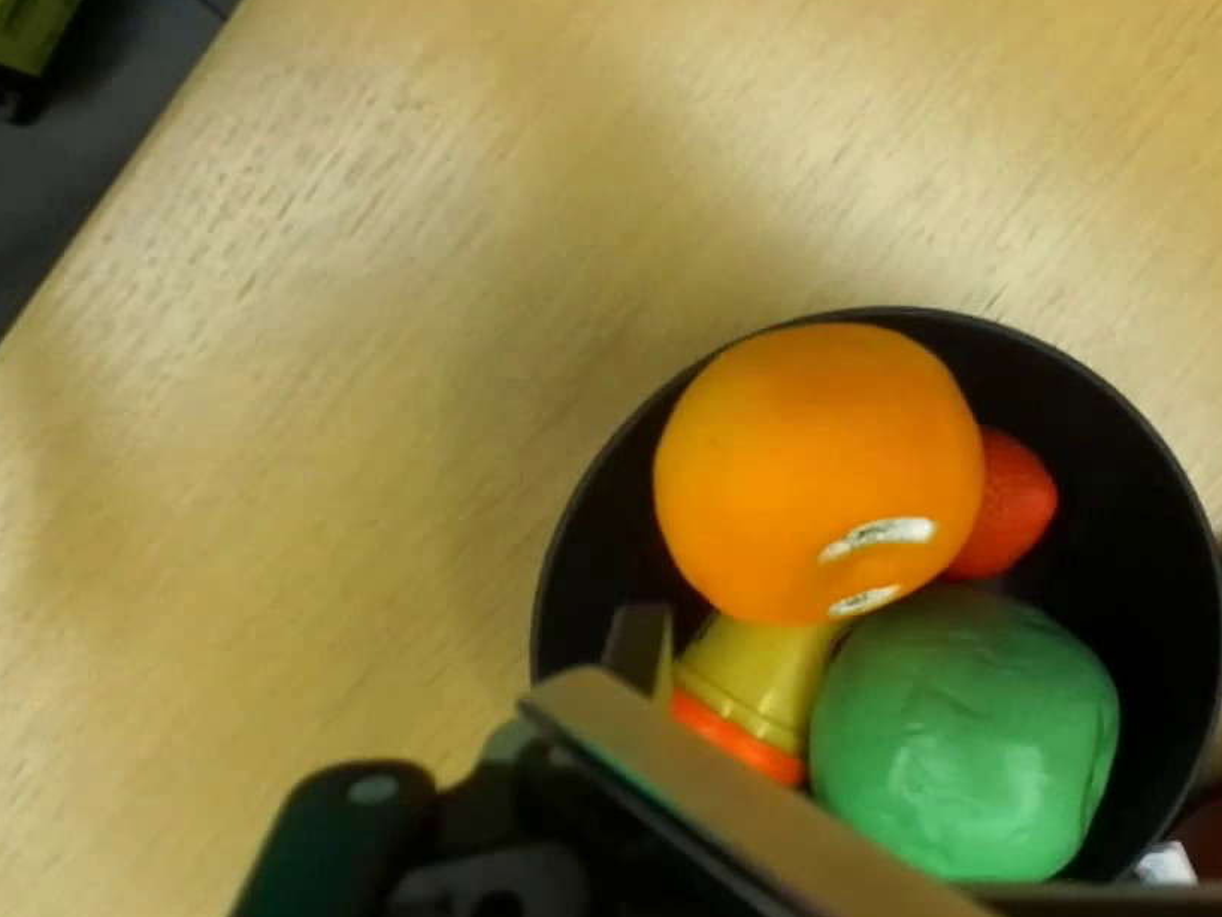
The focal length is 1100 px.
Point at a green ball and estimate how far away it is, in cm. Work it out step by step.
Position in the image: (974, 737)
Edge pixels: (836, 655), (1096, 810)
Size in pixels = √((1096 − 836)² + (810 − 655)²) = 303 px
True size ≈ 7.5 cm
Depth = focal length × true size ÷ size in pixels = 1100 × 7.5 ÷ 303 = 27.2 cm
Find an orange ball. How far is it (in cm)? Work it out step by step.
Position in the image: (816, 454)
Edge pixels: (654, 492), (983, 453)
Size in pixels = √((983 − 654)² + (492 − 453)²) = 331 px
True size ≈ 7.2 cm
Depth = focal length × true size ÷ size in pixels = 1100 × 7.2 ÷ 331 = 23.9 cm
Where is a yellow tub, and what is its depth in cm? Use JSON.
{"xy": [767, 671], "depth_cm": 28.9}
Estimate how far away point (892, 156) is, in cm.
31.5
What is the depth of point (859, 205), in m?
0.318
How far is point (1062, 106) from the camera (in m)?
0.315
